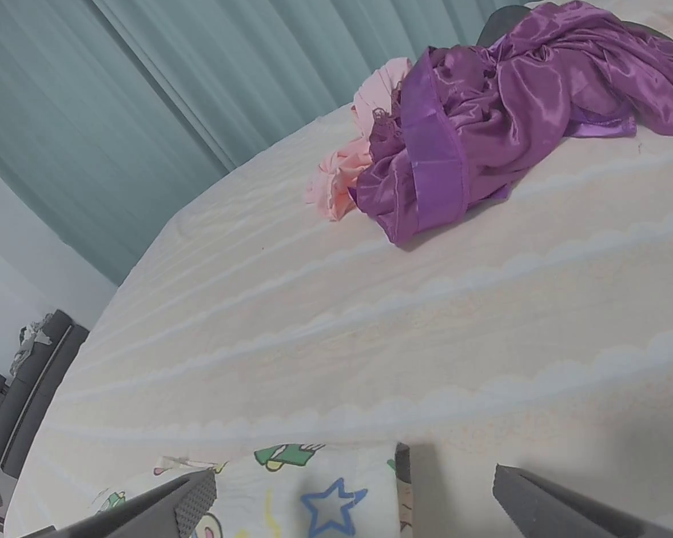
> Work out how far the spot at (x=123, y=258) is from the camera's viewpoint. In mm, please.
Close to 2065 mm.
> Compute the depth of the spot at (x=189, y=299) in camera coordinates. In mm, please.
It's roughly 416 mm from the lens.
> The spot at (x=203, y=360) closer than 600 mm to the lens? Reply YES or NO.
YES
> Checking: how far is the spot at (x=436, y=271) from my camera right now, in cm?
Estimated at 19.7 cm.
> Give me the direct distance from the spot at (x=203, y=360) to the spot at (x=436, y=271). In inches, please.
9.2 in
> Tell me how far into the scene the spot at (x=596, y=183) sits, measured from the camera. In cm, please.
17.8 cm, roughly.
